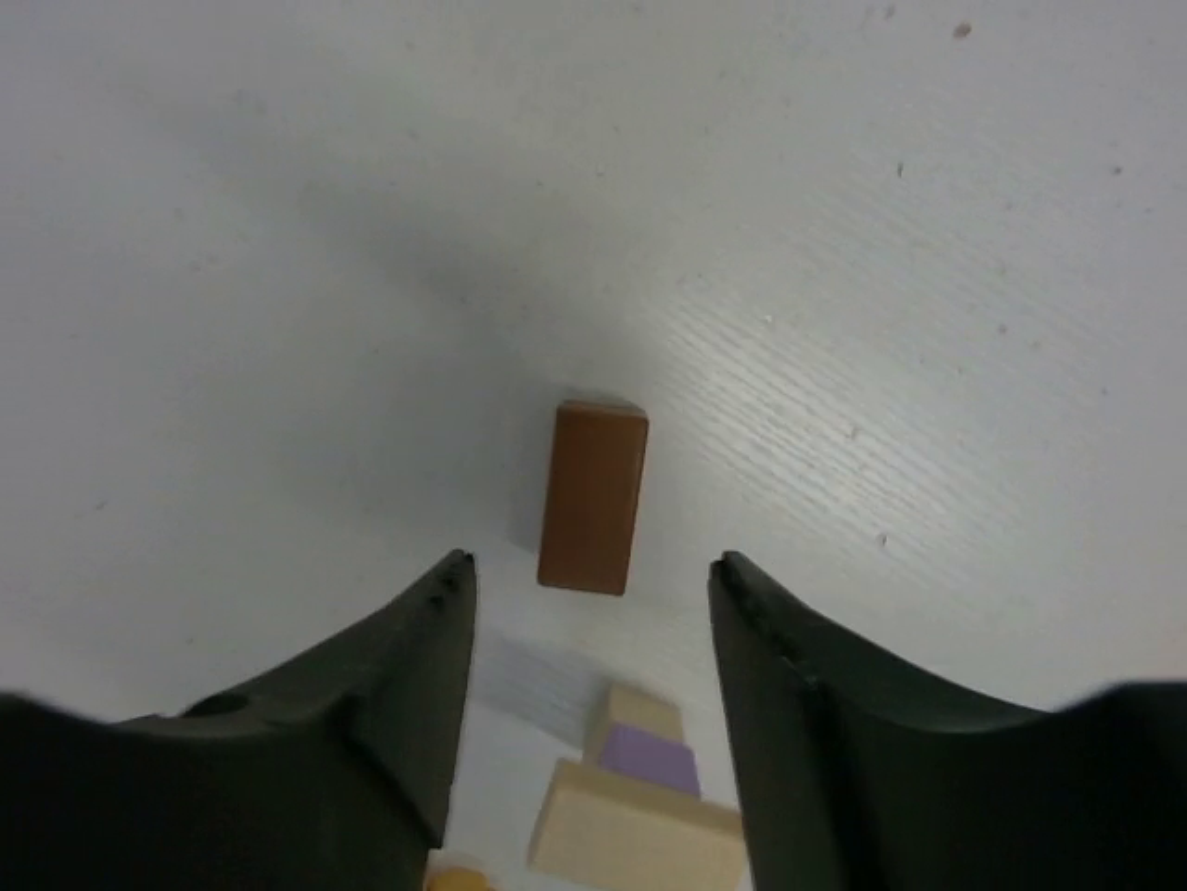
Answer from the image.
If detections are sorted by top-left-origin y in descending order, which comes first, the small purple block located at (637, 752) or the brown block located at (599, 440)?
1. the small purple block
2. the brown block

1.

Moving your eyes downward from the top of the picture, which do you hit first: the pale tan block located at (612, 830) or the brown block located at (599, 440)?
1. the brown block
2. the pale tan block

1.

